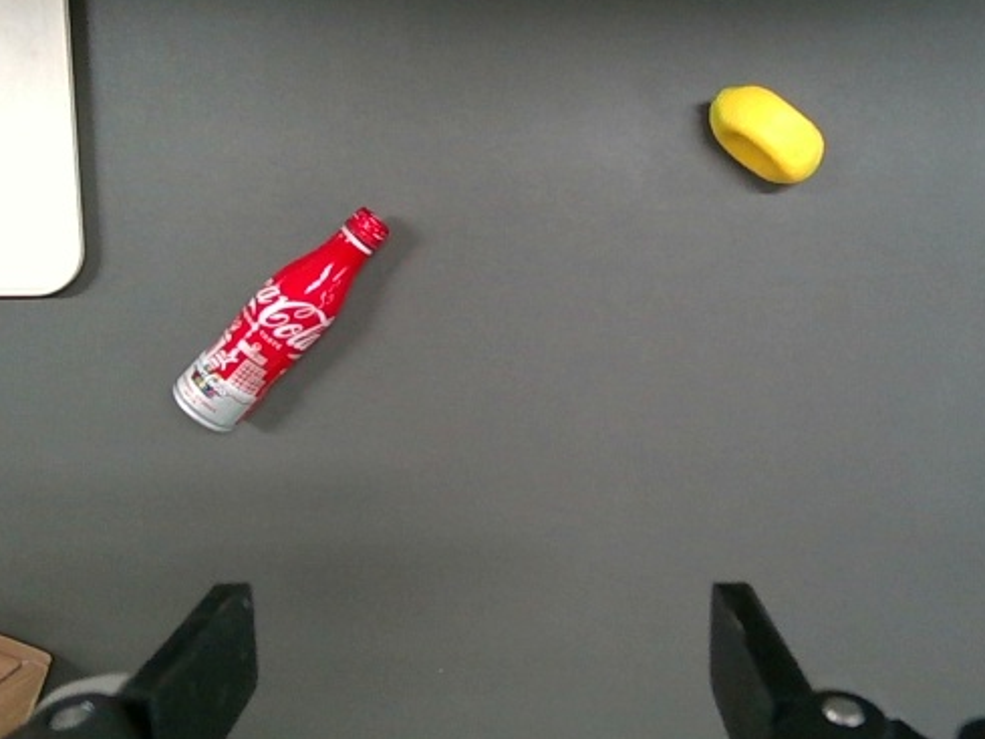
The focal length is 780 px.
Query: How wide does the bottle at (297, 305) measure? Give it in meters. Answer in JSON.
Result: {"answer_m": 0.05}
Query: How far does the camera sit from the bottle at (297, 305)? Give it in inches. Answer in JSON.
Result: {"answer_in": 20}
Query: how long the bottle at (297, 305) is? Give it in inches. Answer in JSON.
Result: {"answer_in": 7}
